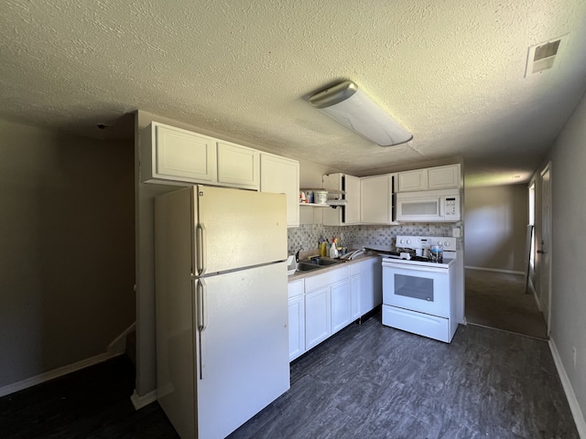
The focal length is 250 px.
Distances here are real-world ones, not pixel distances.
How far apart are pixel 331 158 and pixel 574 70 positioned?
7.17ft

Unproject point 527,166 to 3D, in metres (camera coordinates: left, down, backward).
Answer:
(-3.66, -0.82, -3.82)

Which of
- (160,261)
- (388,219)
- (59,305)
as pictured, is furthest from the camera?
(388,219)

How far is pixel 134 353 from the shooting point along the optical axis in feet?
7.77

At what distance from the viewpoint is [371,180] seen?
3.67 meters

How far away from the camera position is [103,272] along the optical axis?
8.23 ft

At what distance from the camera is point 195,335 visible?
4.69ft

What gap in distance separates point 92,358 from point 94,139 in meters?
2.17

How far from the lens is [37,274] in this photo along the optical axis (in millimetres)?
2145

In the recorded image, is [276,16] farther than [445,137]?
No

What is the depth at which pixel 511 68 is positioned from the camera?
4.36ft

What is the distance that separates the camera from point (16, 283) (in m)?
2.05

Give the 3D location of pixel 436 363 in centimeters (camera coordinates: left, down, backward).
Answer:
(-138, 139, -237)

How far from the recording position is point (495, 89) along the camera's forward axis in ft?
5.07

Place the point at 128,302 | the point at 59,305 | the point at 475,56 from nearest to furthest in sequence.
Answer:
1. the point at 475,56
2. the point at 59,305
3. the point at 128,302

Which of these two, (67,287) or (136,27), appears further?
(67,287)

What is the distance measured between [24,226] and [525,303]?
6.40 meters

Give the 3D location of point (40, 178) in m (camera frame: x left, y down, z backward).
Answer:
(2.22, -0.36, -2.16)

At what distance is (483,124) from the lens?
6.98 feet

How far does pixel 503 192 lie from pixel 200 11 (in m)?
7.36

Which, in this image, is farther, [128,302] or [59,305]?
[128,302]

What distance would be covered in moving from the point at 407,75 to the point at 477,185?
18.9 ft

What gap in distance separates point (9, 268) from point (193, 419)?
199cm
